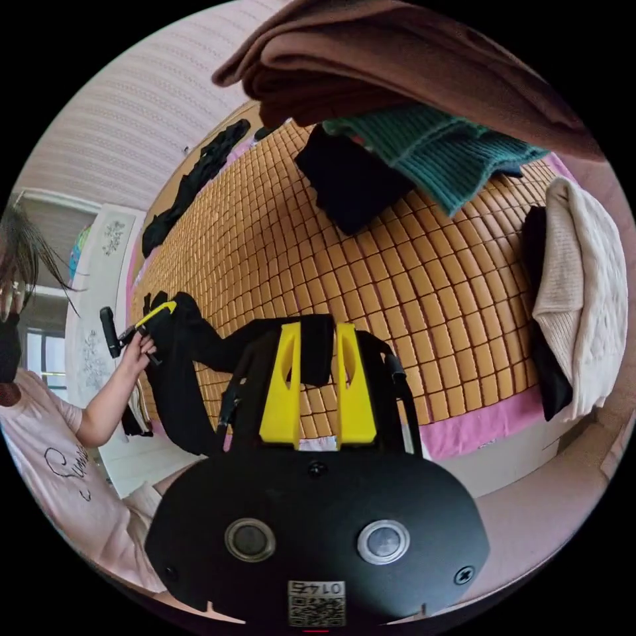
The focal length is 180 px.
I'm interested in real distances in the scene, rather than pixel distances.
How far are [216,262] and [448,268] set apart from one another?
0.491 m

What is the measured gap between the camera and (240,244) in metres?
0.377

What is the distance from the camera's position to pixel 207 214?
18.73 inches

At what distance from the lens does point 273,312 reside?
1.048 feet

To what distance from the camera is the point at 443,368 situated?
0.200m

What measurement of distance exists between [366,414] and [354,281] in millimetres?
221

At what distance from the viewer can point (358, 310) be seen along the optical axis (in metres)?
0.255

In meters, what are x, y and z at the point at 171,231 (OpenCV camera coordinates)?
(-0.686, -0.431, 0.641)

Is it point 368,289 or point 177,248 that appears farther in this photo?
point 177,248

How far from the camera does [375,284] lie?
9.71 inches

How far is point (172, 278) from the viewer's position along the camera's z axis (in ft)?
1.817

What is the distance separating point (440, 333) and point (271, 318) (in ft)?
0.872

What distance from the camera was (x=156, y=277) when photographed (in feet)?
2.207

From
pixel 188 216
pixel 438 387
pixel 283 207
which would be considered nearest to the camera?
pixel 438 387

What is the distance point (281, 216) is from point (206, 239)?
0.290 meters

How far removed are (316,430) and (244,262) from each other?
35.6 centimetres

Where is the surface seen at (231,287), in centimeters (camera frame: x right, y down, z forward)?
(-19.1, -8.1, 37.9)

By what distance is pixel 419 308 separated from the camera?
0.219m

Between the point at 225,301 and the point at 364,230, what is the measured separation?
1.051 ft

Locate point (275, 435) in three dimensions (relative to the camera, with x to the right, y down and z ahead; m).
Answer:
(-0.015, 0.040, 0.058)

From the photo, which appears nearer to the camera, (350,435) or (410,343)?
(350,435)

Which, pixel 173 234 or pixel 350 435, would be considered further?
pixel 173 234

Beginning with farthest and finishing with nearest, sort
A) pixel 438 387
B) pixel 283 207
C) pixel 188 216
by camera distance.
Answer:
pixel 188 216 > pixel 283 207 > pixel 438 387
